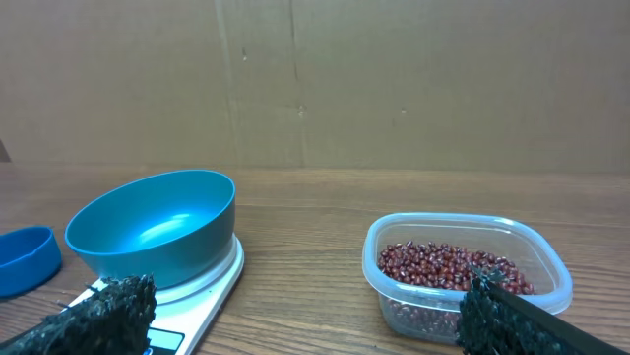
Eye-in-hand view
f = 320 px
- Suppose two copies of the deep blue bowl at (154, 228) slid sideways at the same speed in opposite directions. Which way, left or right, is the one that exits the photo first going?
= left
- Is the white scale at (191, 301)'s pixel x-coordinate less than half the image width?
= yes
